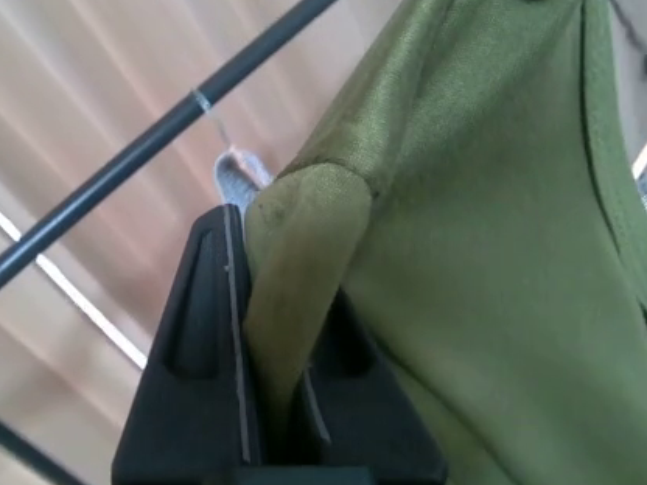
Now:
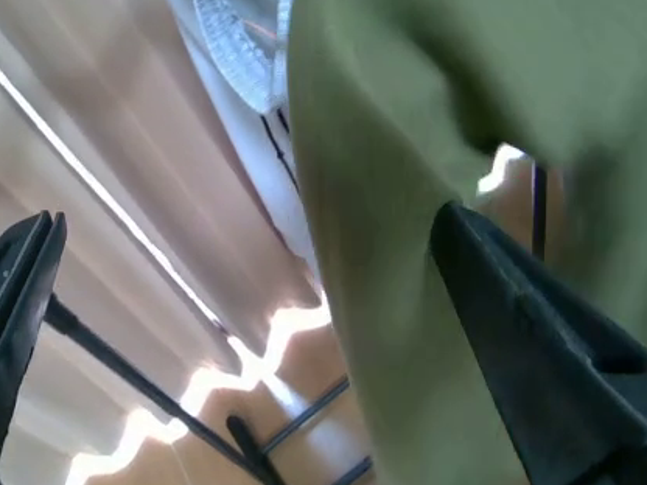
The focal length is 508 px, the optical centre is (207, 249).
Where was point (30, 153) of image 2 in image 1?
[95, 352]
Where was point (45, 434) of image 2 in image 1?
out of view
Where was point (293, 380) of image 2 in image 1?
out of view
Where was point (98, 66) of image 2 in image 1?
[155, 271]
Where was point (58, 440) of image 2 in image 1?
out of view
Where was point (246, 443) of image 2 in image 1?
out of view
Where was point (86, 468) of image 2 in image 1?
out of view
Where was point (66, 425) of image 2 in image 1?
out of view
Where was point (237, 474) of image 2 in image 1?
out of view
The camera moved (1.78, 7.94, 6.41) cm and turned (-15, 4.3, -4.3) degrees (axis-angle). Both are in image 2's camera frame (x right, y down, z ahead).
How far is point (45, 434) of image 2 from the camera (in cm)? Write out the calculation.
In image 1: out of view, so can't triangulate
Estimated depth ~ 119.3 cm
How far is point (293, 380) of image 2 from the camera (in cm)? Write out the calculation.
In image 1: out of view, so can't triangulate
Estimated depth ~ 136.5 cm
